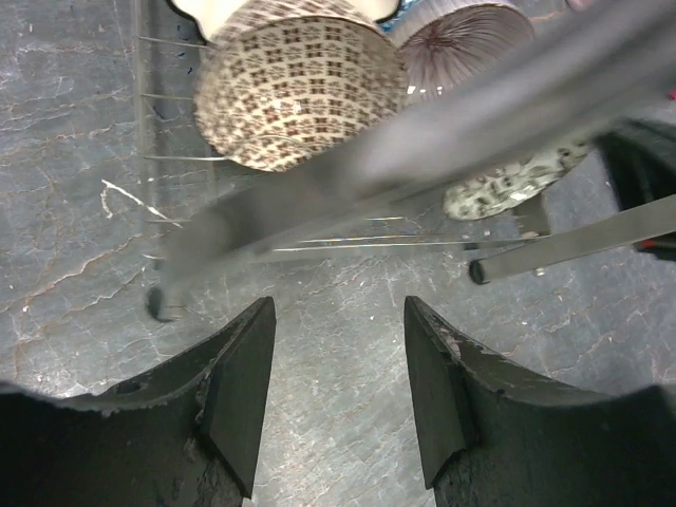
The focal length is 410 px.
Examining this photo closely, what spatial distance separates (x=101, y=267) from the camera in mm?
247

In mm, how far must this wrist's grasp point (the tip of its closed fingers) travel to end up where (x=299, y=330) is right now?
148

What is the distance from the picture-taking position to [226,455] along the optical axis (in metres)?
0.09

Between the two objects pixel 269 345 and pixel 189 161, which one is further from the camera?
pixel 189 161

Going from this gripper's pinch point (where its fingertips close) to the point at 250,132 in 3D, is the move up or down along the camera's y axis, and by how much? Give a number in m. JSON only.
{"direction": "up", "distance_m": 0.088}

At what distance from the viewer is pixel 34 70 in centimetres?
25.5

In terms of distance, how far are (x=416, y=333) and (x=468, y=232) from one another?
27.6 cm

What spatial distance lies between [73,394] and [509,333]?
1.092 ft

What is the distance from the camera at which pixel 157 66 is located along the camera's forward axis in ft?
0.95

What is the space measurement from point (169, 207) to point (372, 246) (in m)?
0.15

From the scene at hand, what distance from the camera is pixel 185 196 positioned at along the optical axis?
0.910 ft

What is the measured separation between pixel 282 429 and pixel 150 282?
0.13 meters

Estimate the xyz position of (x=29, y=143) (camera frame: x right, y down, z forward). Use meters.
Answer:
(-0.190, -0.066, 0.246)

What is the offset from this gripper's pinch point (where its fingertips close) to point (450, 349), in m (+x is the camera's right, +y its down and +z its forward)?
(0.027, 0.003, -0.053)

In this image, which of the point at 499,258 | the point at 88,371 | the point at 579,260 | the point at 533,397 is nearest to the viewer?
the point at 533,397

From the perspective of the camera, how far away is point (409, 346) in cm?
13.3

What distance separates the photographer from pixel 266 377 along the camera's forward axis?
0.13m

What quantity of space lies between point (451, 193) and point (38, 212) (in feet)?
0.85

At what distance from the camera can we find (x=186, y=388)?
0.239 feet

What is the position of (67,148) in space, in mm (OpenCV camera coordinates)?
(-172, -65, 254)

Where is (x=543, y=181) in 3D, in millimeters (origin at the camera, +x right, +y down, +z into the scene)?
(139, -50, 286)

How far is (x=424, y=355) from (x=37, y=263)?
9.24 inches

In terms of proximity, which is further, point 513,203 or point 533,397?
point 513,203

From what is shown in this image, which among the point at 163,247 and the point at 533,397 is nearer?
the point at 533,397

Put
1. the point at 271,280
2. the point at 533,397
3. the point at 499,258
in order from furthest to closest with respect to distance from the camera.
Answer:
1. the point at 499,258
2. the point at 271,280
3. the point at 533,397

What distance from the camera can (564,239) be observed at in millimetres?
310

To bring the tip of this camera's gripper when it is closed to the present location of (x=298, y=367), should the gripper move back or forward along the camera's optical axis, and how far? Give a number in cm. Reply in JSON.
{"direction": "forward", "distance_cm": 13.5}
